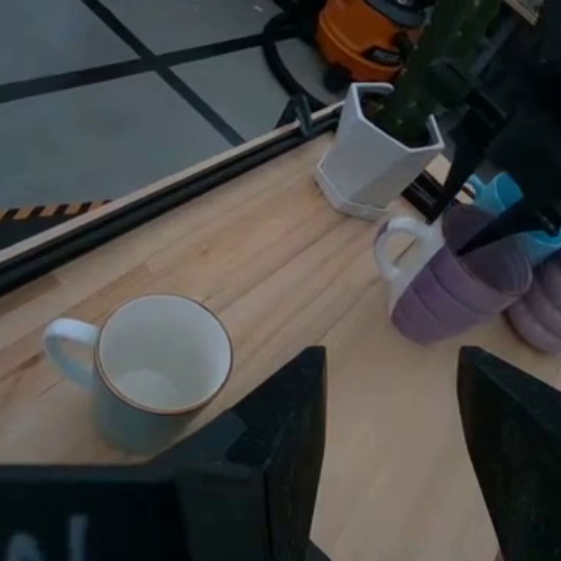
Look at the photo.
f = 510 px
Q: Would you say the taller ribbed lavender mug at (454, 290) or the blue mug at (496, 195) is closer to the gripper's fingertips?
A: The taller ribbed lavender mug.
Q: Horizontally in the photo, is the path from the taller ribbed lavender mug at (454, 290) to the white mug at (156, 373) to the right or to the left?
A: Left.
Q: When the blue mug at (496, 195) is moved to the white mug at (156, 373), is the motion up or down in the image?
A: Down.
Q: Would advancing the gripper 6 inches along its pointing direction carry the fingertips beyond the point level with the white mug at (156, 373)?
A: No.
